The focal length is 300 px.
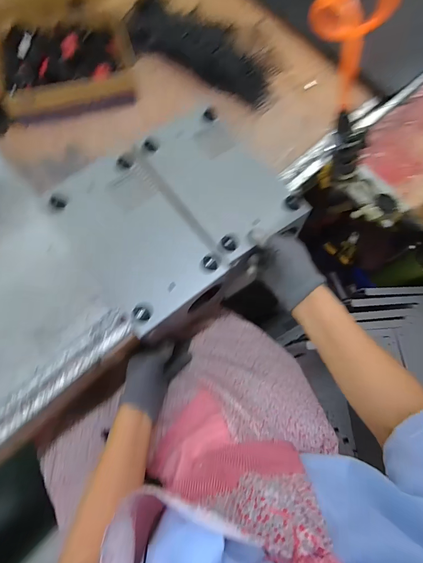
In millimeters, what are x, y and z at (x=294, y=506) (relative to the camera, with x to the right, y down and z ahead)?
(60, 164, 221)

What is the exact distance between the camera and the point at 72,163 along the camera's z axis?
0.52m

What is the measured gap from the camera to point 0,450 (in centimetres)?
38.7

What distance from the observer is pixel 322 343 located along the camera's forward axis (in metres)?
0.39

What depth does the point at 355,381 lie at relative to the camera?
36.2 cm

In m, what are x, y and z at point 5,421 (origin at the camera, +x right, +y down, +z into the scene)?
(-0.262, 0.178, 0.385)

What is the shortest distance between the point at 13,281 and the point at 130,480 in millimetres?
318

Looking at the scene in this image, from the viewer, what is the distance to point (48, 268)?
17.60 inches

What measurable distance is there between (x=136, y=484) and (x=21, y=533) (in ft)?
4.67

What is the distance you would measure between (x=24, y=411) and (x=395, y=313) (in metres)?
0.66

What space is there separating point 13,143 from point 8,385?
15.16 inches

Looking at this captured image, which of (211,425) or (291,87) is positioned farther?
(291,87)

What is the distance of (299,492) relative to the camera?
9.41 inches

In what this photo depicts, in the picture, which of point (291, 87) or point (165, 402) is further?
point (291, 87)

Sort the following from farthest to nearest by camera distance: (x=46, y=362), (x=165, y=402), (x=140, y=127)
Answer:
(x=140, y=127)
(x=165, y=402)
(x=46, y=362)

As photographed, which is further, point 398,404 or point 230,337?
point 230,337

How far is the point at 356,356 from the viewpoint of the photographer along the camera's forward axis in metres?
0.36

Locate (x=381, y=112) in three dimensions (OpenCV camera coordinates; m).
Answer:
(0.316, -0.313, 0.560)

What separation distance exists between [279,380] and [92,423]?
1.067 ft

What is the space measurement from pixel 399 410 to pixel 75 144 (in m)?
0.61

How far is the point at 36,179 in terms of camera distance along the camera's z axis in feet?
1.59

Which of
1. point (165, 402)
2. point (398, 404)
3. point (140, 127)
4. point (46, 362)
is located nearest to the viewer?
point (398, 404)

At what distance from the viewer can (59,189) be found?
462 millimetres
